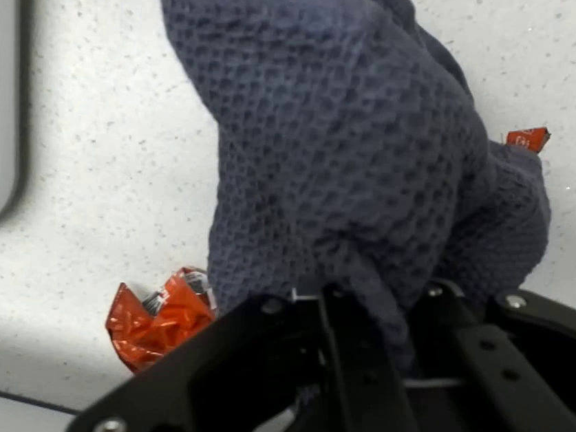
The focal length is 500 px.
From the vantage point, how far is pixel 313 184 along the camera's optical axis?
0.124 metres

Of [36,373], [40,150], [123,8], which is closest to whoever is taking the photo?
[123,8]

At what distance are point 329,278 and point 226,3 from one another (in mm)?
72

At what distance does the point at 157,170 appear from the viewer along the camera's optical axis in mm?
298

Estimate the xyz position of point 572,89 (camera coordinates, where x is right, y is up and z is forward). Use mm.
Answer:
(150, 67, 273)

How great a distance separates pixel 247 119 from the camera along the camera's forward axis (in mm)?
128

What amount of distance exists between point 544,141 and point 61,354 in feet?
1.154

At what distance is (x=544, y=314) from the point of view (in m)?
0.115

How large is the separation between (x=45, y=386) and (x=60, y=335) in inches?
2.25

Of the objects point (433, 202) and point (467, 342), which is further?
point (433, 202)

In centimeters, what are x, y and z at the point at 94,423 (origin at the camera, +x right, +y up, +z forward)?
(-3.2, -3.5, 8.3)

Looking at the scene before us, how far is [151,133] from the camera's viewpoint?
287mm

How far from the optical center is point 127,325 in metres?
0.313

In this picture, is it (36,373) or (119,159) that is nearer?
(119,159)

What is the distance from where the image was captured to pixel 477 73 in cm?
26.9

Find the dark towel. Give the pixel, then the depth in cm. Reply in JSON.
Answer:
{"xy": [338, 126], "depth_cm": 11.9}

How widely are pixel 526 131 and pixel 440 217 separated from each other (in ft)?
0.629

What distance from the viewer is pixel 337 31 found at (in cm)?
11.6
